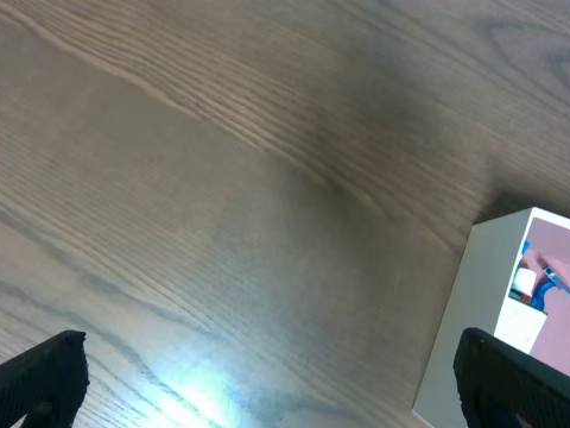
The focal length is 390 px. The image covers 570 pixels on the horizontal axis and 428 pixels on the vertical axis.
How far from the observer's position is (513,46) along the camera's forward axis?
44.0 cm

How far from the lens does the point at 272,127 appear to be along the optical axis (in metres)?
0.407

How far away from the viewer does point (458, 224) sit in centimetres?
39.8

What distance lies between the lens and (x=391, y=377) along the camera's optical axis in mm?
367

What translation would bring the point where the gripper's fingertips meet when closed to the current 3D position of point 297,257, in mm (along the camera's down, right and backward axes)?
(9, 18, -288)

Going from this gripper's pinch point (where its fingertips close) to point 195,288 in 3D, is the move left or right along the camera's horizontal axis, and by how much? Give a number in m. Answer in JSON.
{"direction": "left", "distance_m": 0.082}

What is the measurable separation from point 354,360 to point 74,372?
1.041 feet

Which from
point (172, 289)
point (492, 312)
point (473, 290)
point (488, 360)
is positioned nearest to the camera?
point (488, 360)

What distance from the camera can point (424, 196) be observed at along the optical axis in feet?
1.317

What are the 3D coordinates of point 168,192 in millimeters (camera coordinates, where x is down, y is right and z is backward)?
(-22, -120, -388)

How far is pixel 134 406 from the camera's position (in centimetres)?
34.9

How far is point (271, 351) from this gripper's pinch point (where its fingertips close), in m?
0.286

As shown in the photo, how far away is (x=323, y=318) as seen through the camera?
0.373m

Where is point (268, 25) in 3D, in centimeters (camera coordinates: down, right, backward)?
(-21.1, -1.9, -43.0)

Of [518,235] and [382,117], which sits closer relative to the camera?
[518,235]

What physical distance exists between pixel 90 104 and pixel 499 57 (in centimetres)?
45.0

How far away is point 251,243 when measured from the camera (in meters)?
0.383

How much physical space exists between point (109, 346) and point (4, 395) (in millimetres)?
325

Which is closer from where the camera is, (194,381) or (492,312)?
(492,312)

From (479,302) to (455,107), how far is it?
0.695ft

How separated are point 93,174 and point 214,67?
172 mm

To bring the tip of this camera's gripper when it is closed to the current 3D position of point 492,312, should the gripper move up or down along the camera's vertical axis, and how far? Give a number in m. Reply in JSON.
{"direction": "down", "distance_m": 0.041}

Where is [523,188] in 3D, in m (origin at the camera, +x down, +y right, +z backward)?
(-0.026, 0.245, -0.409)

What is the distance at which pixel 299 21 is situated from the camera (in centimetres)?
43.3

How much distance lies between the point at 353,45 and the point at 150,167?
0.258 metres

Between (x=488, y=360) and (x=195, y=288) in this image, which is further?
(x=195, y=288)

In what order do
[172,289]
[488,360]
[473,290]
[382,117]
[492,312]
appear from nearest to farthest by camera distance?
[488,360] < [492,312] < [473,290] < [172,289] < [382,117]
